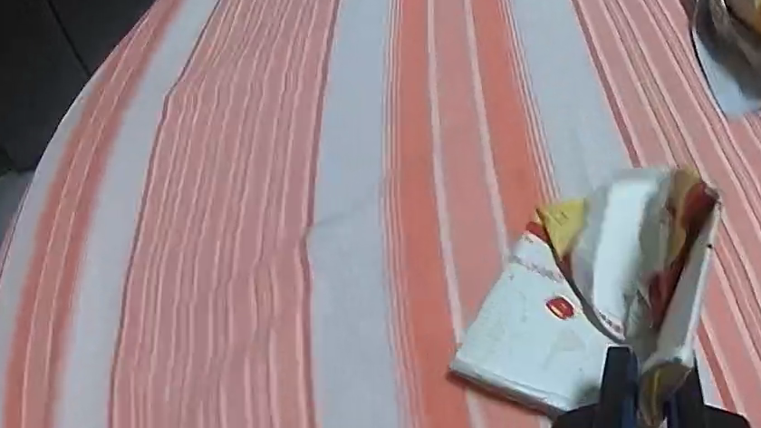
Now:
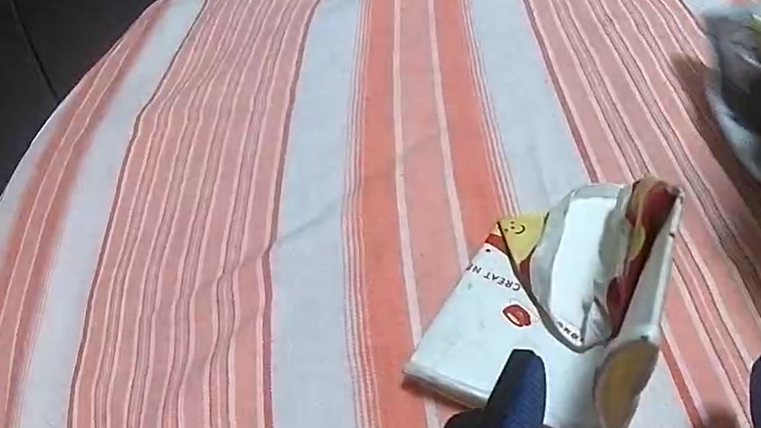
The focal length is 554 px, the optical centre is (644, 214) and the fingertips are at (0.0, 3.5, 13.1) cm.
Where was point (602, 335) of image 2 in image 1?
[644, 328]
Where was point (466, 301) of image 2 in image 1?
[509, 293]
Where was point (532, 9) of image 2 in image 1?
out of view
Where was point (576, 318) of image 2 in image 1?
[618, 310]
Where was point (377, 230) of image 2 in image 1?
[416, 217]
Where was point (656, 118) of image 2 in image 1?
[697, 95]
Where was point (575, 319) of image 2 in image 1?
[617, 311]
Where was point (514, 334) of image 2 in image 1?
[558, 327]
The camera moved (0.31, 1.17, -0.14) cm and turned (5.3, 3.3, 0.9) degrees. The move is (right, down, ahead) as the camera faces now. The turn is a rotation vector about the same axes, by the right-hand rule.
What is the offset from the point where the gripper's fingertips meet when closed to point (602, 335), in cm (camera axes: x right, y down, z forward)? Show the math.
Match in image 1: (644, 328)
Lens distortion: small
Corrected for the turn = (644, 328) rotated by (-5.3, -3.3, -0.9) degrees = (614, 383)
Parallax in y = 383 - 335 = 48 px
Pixels from centre = 383 - 214 = 169 px
Depth = (focal length × move down - pixels from centre × move ahead) / parallax = (554 × 1.17 - 169 × (-0.14)) / 48 = (648.18 - (-23.66)) / 48 = 671.84 / 48 = 14.0 cm
Right of the camera = (x - centre x) × depth / focal length = (602 - 644) × 14.0 / 554 = -1.1 cm
Down from the camera = (y - centre y) × depth / focal length = (335 - 214) × 14.0 / 554 = 3.1 cm
Offset = (right, down, depth) - fingertips = (-1.1, 3.1, 14.0) - (0.0, 3.5, 13.1) = (-1.1, -0.4, 0.9) cm
Would closing now pinch that exact spot? maybe
